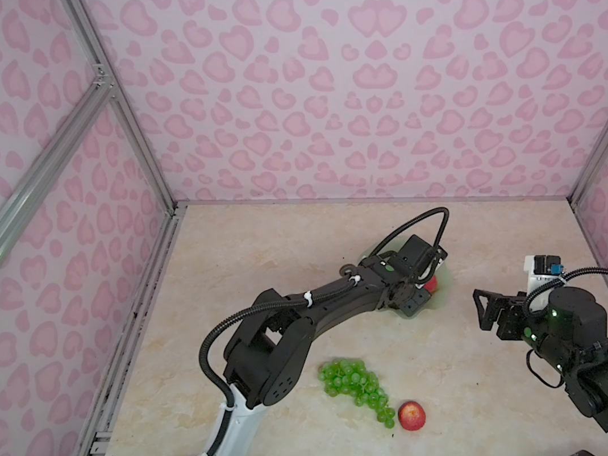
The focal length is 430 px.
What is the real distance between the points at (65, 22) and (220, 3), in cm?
30.4
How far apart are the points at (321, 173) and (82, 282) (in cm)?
63.3
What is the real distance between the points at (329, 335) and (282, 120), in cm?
54.4
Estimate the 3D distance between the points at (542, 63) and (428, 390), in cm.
76.6
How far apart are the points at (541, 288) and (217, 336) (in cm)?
46.2
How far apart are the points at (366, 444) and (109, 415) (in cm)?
53.2
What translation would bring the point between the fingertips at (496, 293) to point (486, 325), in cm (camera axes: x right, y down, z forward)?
-4.2, 4.3, -7.5
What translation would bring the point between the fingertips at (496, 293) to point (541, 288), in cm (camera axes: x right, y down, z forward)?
1.9, -2.5, -13.9
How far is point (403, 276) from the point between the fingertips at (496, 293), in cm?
19.1
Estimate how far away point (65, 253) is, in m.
0.845
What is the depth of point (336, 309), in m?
0.599
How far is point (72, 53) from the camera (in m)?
0.862
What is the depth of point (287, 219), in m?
1.193
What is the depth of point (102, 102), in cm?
89.1
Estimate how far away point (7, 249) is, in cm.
65.5
